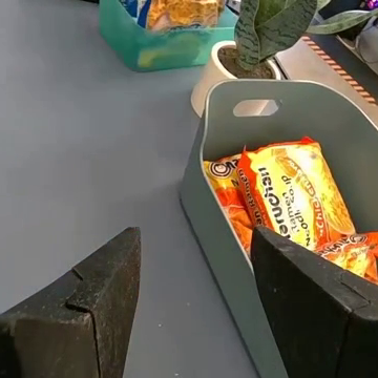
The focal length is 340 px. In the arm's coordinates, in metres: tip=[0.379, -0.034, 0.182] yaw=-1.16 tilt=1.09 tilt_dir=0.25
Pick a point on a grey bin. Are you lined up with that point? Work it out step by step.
Grey bin: pixel (343, 136)
Going straight down, the gripper lands at: (113, 374)
Gap right in the image: about 0.198 m
Gap up in the image: about 0.212 m
Image right, in the arm's axes = (cos(yaw), sin(yaw)) = (cos(-1.16), sin(-1.16)) = (0.399, -0.917)
Image up, in the arm's axes = (-sin(yaw), cos(yaw)) = (0.917, 0.399)
Move = gap right * image right + gap up * image up = 0.198 * (0.399, -0.917) + 0.212 * (0.917, 0.399) = (0.273, -0.097) m
Target = tip + move = (0.379, -0.034) + (0.273, -0.097) = (0.652, -0.131) m
Length of the move = sqrt(0.273^2 + (-0.097)^2) = 0.290 m
Lined up (within 0.02 m)? 0.290 >= 0.02, so no
